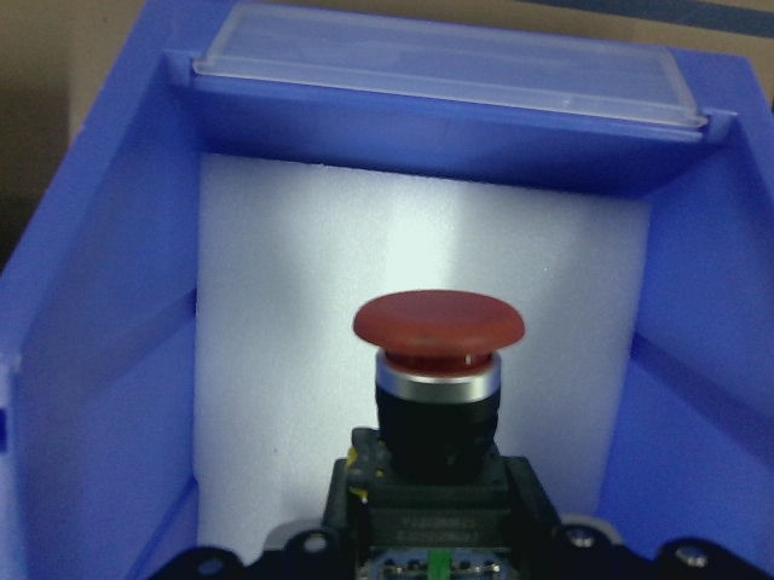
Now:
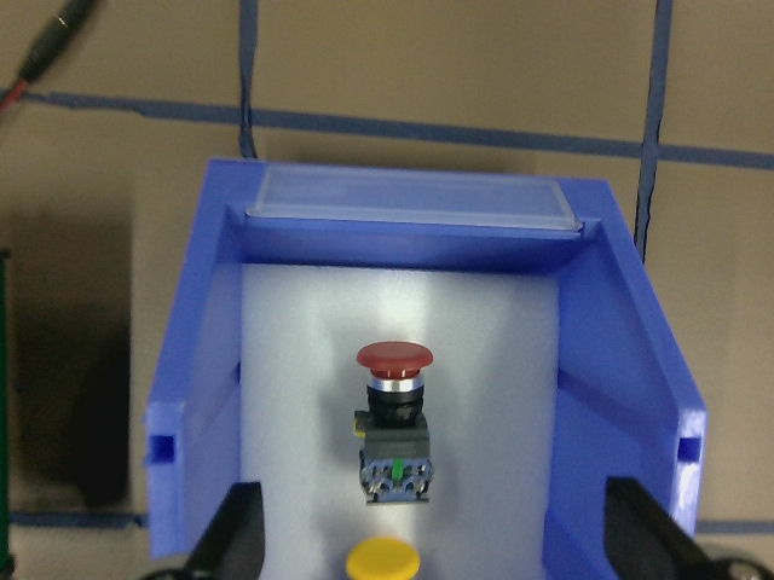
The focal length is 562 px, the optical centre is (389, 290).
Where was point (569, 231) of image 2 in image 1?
[684, 128]
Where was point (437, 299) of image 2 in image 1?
[472, 222]
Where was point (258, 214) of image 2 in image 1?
[211, 71]
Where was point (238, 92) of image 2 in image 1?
out of view
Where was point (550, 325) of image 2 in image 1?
[631, 271]
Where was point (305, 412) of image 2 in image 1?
[284, 362]
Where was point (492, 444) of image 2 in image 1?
[531, 423]
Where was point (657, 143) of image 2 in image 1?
out of view
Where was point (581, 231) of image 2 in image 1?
[704, 129]
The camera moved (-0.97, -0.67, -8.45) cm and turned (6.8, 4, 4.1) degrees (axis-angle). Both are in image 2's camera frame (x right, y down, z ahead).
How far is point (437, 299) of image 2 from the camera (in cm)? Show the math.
Match in image 1: (472, 222)
Lens distortion: small
With the camera's turn undone = (472, 222) rotated by (-6.8, -4, -4.1) degrees = (429, 285)
Parallax in y = 285 - 299 = -14 px
Pixels from centre = 285 - 290 = -5 px
Depth = (focal length × move down - pixels from centre × move ahead) / parallax = (562 × (-0.67) - (-5) × (-8.45)) / (-14) = (-376.54 - 42.25) / (-14) = -418.79 / (-14) = 29.9 cm
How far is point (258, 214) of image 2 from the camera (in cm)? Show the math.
Match in image 1: (211, 71)
Lens distortion: small
With the camera's turn undone = (211, 71) rotated by (-6.8, -4, -4.1) degrees = (161, 155)
Parallax in x = 161 - 258 = -97 px
Pixels from centre = 161 - 389 = -228 px
Depth = (focal length × move right - pixels from centre × move ahead) / parallax = (562 × (-0.97) - (-228) × (-8.45)) / (-97) = (-545.14 - 1926.6) / (-97) = -2471.74 / (-97) = 25.5 cm
